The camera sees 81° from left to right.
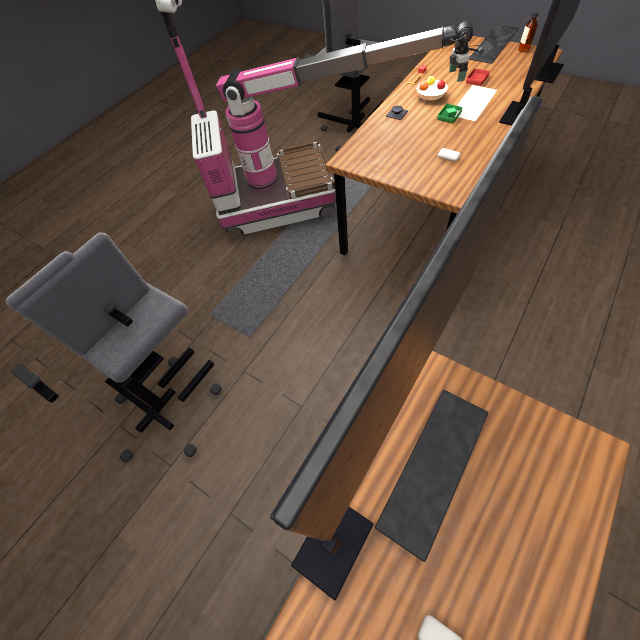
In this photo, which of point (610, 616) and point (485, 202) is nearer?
point (485, 202)

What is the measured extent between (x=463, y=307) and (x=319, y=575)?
5.742 feet

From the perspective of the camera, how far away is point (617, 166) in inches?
111.96

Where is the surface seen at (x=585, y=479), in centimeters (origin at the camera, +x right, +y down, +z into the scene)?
(79.4, 47.7, 111.7)

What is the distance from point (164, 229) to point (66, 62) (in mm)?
2186

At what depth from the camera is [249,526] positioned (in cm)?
179.9

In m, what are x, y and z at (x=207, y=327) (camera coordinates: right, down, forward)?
(-0.731, 0.049, 2.428)

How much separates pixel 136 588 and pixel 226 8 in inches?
236.08

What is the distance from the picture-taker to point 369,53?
6.250ft

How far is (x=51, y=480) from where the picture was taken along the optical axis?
6.578 ft

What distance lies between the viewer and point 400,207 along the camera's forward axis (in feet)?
9.302

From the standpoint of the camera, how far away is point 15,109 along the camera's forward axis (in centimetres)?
338.6

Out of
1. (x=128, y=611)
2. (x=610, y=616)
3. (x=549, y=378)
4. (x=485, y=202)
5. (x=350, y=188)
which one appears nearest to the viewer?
(x=485, y=202)

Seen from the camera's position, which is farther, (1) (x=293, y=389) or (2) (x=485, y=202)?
(1) (x=293, y=389)

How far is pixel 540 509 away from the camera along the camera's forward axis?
3.569ft

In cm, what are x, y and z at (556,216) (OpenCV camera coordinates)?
(167.1, -73.1, 264.0)

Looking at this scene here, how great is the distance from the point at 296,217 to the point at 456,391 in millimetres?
1882

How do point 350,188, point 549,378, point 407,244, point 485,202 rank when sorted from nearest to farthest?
point 485,202 → point 549,378 → point 407,244 → point 350,188

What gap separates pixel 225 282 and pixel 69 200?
6.039ft

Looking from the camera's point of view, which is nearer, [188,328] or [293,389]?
[293,389]

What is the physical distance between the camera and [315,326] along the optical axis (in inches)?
92.66

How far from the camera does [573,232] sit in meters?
2.551

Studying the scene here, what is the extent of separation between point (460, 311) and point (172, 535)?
1.989 metres
